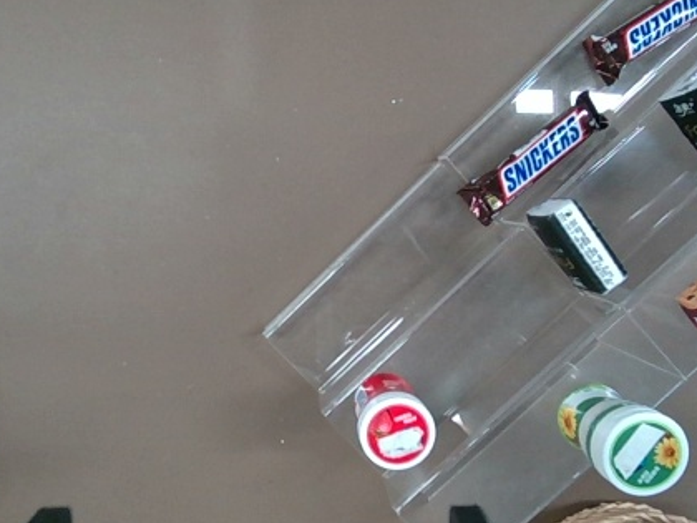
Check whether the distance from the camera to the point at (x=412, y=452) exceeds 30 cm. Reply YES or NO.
YES
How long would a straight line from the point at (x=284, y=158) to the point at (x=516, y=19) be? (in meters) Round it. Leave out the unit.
0.24
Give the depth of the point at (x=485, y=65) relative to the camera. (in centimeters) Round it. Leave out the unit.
61
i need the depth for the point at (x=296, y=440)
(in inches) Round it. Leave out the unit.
25
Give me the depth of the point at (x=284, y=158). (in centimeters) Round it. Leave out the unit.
61
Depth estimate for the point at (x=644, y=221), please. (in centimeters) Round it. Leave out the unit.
62
